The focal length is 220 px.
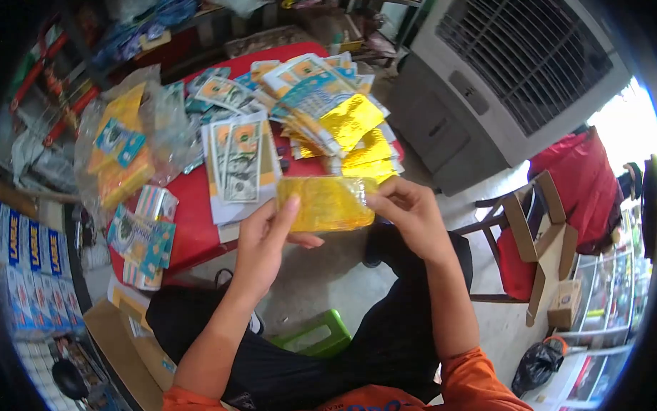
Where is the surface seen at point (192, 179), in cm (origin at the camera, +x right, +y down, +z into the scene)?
(-24.1, -4.8, 33.6)

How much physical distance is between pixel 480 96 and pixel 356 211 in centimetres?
60.0

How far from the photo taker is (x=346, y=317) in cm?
75.0

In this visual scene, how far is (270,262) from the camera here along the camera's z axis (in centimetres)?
23.5

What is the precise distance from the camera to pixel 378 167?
36.9 cm

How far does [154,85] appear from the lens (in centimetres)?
30.2

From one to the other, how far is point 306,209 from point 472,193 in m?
1.143

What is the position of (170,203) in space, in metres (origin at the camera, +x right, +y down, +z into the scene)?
(-0.240, -0.005, 0.272)

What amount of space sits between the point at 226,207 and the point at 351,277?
614mm

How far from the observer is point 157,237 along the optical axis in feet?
0.730

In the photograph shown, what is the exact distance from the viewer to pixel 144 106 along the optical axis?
294mm

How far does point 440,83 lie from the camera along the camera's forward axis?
24.10 inches

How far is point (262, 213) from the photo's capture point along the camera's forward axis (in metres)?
0.260

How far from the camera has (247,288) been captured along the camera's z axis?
227 mm

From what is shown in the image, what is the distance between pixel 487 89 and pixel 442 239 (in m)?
0.562

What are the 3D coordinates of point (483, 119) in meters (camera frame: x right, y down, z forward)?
(0.499, -0.278, 0.537)
